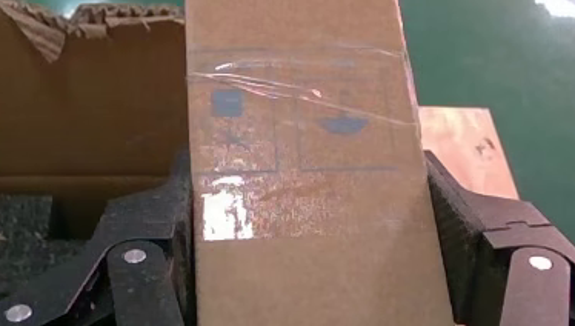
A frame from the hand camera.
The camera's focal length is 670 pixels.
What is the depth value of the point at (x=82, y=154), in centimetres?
44.9 cm.
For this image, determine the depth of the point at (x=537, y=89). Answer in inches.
67.5 in.
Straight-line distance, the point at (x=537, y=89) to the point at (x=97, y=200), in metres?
1.468 m.
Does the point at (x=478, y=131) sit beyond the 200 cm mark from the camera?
No.
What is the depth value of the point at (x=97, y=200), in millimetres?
483 mm.
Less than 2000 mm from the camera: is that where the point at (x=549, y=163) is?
Yes.
